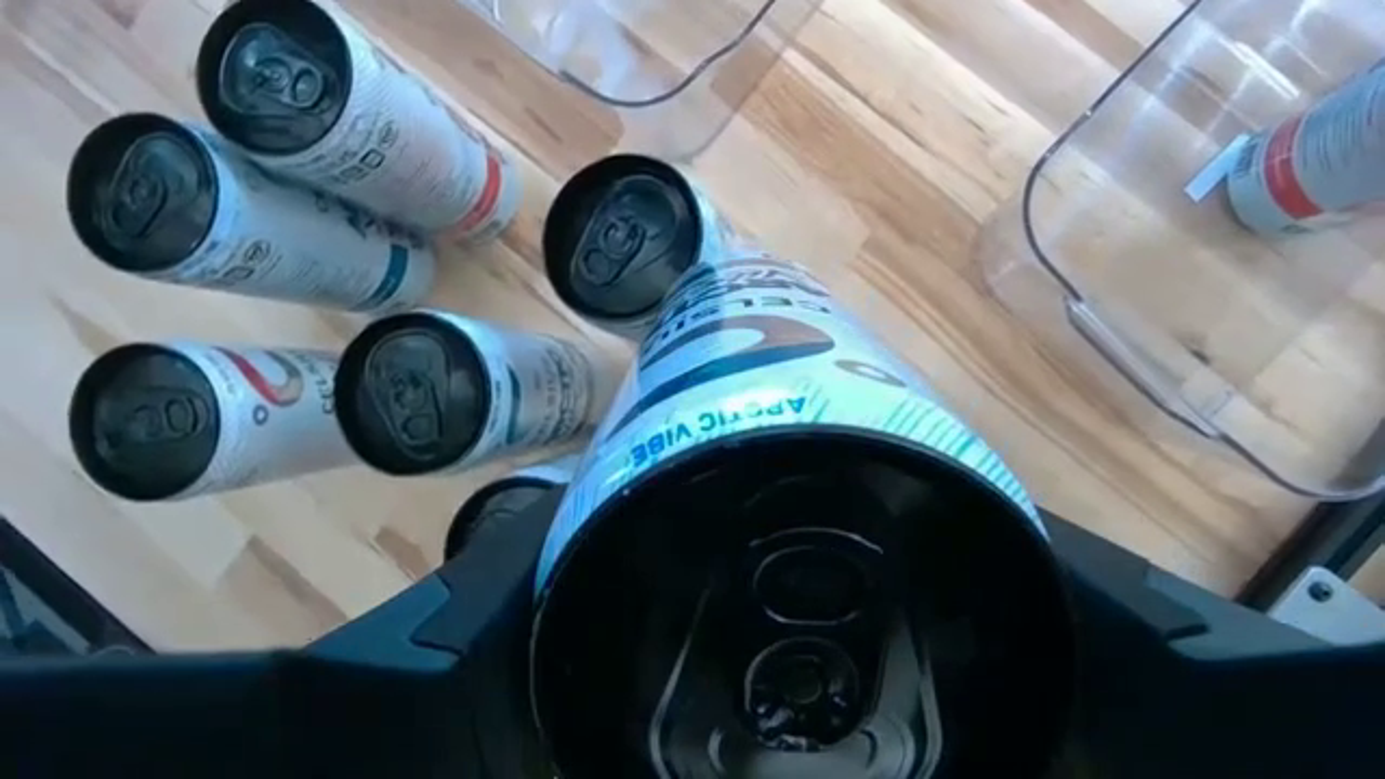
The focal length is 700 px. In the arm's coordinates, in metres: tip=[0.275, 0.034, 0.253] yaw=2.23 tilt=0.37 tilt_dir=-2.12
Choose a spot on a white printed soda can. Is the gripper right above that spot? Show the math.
White printed soda can: at (801, 539)
Spot straight below the gripper: (772, 507)
Offset right in the image ≈ 0.005 m
Offset up in the image ≈ 0.005 m (as if seen from straight overhead; perspective puts the point's pixel below the landing spot)
Image right, in the arm's axes = (cos(yaw), sin(yaw)) = (cos(2.23), sin(2.23)) = (-0.612, 0.790)
Image up, in the arm's axes = (-sin(yaw), cos(yaw)) = (-0.790, -0.612)
Move = offset right * image right + offset up * image up = 0.005 * (-0.612, 0.790) + 0.005 * (-0.790, -0.612) = (-0.007, 0.001) m
New position = tip + move = (0.275, 0.034) + (-0.007, 0.001) = (0.268, 0.035) m
Distance to move = sqrt((-0.007)^2 + 0.001^2) = 0.007 m
Lined up (within 0.02 m)? 0.007 < 0.02, so yes
